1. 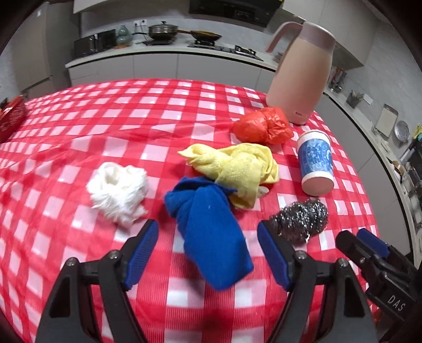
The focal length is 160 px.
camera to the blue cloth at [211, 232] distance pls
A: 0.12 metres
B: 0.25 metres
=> A
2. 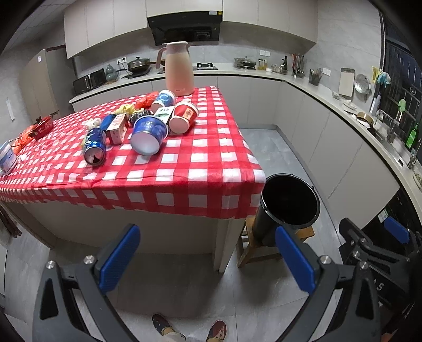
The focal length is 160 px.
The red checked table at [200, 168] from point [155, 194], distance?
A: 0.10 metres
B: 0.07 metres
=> A
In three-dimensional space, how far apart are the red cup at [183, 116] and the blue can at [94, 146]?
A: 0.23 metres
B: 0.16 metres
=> A
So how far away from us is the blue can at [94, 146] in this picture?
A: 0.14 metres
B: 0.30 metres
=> B
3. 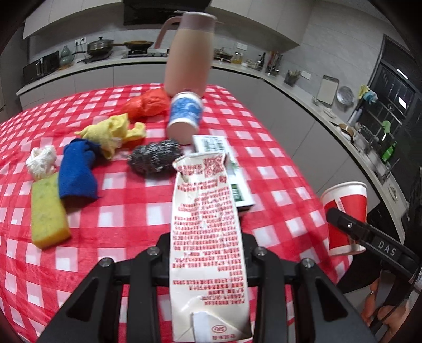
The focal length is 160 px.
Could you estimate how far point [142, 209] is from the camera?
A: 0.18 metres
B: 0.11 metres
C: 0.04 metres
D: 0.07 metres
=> A
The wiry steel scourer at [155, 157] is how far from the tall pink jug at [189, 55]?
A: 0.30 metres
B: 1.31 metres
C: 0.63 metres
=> A
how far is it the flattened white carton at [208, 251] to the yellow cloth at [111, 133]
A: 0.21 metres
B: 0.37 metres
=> A
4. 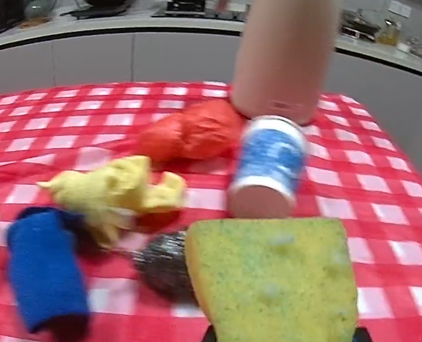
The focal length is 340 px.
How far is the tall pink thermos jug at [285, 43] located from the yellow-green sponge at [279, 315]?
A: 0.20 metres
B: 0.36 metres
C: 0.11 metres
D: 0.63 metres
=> B
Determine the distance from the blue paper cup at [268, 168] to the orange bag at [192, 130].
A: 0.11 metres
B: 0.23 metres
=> A
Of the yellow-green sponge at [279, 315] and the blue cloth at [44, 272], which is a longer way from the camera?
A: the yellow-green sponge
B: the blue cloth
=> B
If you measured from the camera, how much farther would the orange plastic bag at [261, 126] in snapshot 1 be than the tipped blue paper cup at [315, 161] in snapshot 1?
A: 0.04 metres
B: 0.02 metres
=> A
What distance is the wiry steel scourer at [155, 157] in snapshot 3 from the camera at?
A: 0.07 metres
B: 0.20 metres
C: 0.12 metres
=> B
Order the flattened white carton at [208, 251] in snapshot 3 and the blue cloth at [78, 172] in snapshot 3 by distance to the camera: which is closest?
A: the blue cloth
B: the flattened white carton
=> B
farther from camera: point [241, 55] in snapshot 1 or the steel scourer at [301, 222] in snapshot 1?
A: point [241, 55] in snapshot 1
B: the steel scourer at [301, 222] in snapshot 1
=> A
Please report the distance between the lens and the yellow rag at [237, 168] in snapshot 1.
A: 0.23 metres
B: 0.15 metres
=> B
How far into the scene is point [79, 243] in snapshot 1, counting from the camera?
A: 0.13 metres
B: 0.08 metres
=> A
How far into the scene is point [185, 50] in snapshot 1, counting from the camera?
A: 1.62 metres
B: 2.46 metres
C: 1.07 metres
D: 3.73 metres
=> C
